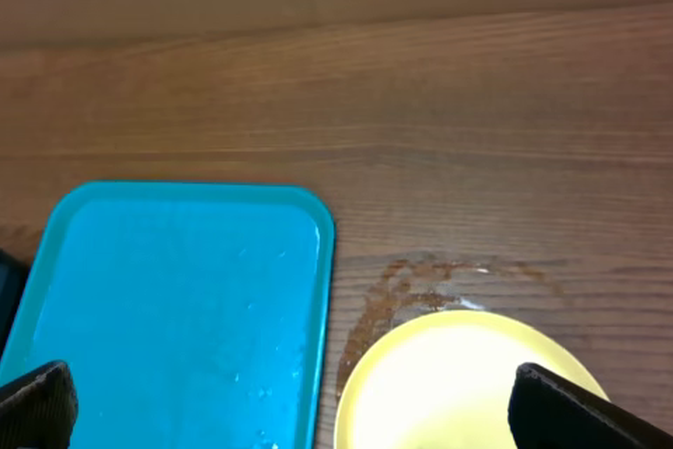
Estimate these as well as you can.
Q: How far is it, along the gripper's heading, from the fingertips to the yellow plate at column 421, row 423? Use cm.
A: 16.8 cm
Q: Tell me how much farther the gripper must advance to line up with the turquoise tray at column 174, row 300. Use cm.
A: 28.1 cm
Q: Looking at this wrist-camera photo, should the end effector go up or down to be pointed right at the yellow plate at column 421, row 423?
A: Down
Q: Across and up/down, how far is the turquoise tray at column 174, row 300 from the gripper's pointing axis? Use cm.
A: Left by 11.0 cm / down by 17.3 cm
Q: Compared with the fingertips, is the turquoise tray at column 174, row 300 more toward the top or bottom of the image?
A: Top
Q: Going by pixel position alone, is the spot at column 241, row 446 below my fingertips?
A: Yes
